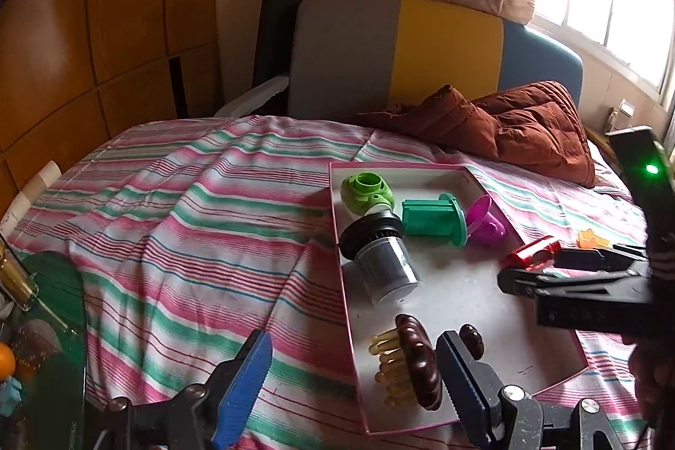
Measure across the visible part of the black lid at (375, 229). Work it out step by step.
Real size: about 5.3 cm
Endpoints: (339, 246), (399, 219)
Size in the image = sqrt((399 - 339)^2 + (246 - 219)^2) = 66 px
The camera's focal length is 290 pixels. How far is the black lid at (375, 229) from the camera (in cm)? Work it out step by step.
Distance from the camera = focal length * real size / size in the image = 290 * 5.3 / 66 = 23.3 cm
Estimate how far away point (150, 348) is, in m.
0.18
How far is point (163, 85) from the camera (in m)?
0.79
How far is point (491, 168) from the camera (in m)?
0.44
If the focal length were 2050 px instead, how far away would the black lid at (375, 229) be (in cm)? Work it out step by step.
Distance from the camera = focal length * real size / size in the image = 2050 * 5.3 / 66 = 164.6 cm
